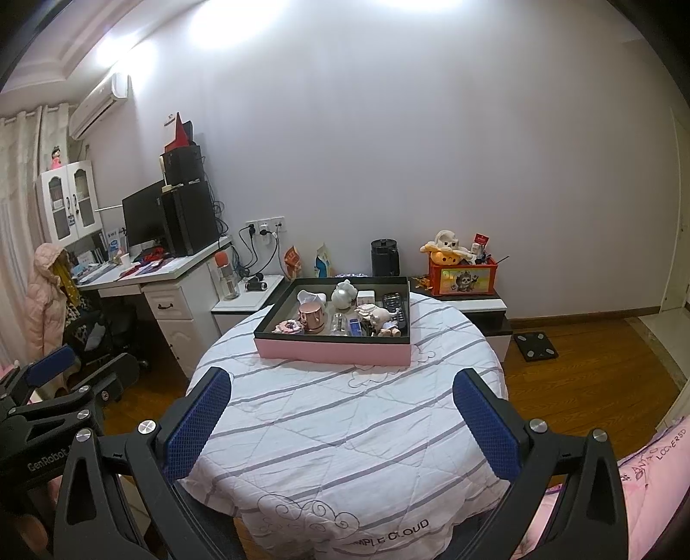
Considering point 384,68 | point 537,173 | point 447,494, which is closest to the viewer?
point 447,494

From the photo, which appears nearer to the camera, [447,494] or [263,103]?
[447,494]

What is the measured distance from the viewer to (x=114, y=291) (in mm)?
1156

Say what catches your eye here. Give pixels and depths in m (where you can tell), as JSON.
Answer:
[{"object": "floor", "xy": [604, 358]}, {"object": "plain pale wall", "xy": [431, 151], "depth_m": 1.139}]

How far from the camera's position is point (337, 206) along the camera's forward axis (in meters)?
1.350

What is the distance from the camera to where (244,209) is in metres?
1.430

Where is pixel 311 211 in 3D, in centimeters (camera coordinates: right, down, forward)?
(-15.4, -45.1, 138.4)

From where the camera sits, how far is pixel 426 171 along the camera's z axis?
119.1 centimetres

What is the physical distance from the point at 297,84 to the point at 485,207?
3.927 feet

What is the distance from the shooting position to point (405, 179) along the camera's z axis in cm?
123.1

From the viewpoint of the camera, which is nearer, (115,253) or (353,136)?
(353,136)

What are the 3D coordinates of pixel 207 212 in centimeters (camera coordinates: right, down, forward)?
(-74.8, -46.7, 132.0)

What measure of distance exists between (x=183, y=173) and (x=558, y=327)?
2516 mm

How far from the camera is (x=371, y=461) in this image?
28.1cm

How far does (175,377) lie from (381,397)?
65.08 inches

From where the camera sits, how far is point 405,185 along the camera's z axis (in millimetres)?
1246

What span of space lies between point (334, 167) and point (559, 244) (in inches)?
55.68

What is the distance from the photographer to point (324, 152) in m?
1.227
